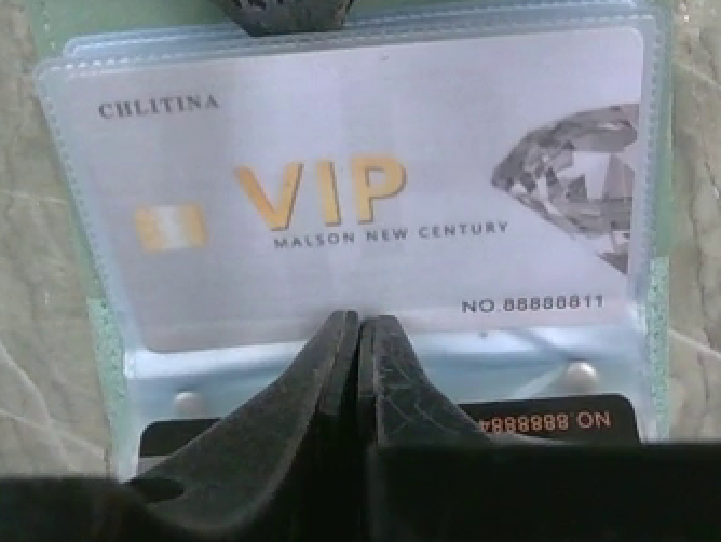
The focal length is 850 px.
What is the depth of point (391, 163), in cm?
13.6
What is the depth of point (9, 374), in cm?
15.8
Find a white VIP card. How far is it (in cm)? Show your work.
Pixel: (447, 182)
Edges: (77, 202), (642, 163)
Apparent span = sqrt((642 - 77)^2 + (202 - 163)^2) = 566 px
True span: about 9.2 cm
Distance from the camera = focal length * true span / apparent span = 850 * 9.2 / 566 = 13.8 cm
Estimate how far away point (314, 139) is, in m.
0.134
